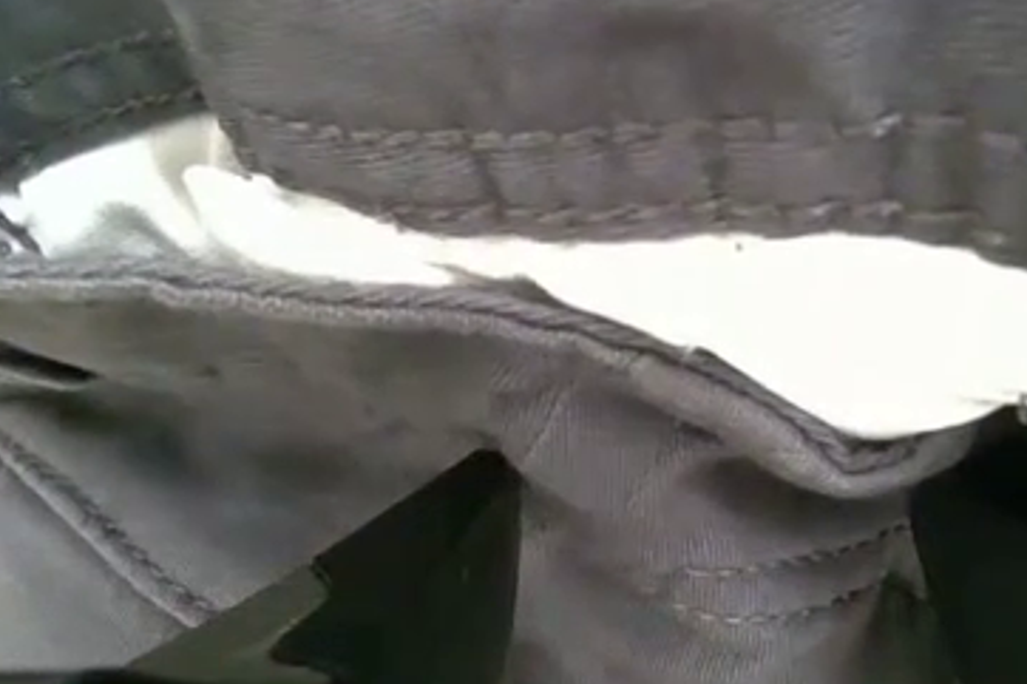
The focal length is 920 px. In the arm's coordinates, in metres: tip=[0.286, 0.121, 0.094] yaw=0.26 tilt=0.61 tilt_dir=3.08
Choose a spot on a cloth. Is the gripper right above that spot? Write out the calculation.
Cloth: pixel (696, 566)
Going straight down, the gripper lands at: (721, 483)
Offset right in the picture ≈ 0.004 m
Offset up in the picture ≈ -0.003 m
Picture right, in the arm's axes = (cos(yaw), sin(yaw)) = (cos(0.26), sin(0.26)) = (0.966, 0.257)
Picture up, in the arm's axes = (-sin(yaw), cos(yaw)) = (-0.257, 0.966)
Move = offset right × picture right + offset up × picture up = 0.004 × (0.966, 0.257) + (-0.003) × (-0.257, 0.966) = (0.005, -0.002) m
New position = tip + move = (0.286, 0.121) + (0.005, -0.002) = (0.291, 0.119) m
Distance to move = √(0.005² + (-0.002)²) = 0.005 m
Lined up (within 0.02 m)? 0.005 < 0.02, so yes
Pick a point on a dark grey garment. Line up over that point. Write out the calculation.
Dark grey garment: pixel (656, 69)
Going straight down, the gripper lands at: (721, 483)
Offset right in the picture ≈ 0.016 m (measured parallel to the ground, though from here the point appears left of the landing spot)
Offset up in the picture ≈ 0.043 m
Picture right, in the arm's axes = (cos(yaw), sin(yaw)) = (cos(0.26), sin(0.26)) = (0.966, 0.257)
Picture up, in the arm's axes = (-sin(yaw), cos(yaw)) = (-0.257, 0.966)
Move = offset right × picture right + offset up × picture up = 0.016 × (0.966, 0.257) + 0.043 × (-0.257, 0.966) = (0.004, 0.046) m
New position = tip + move = (0.286, 0.121) + (0.004, 0.046) = (0.290, 0.167) m
Distance to move = √(0.004² + 0.046²) = 0.046 m
Already lined up (within 0.02 m)? 0.046 ≥ 0.02, so no
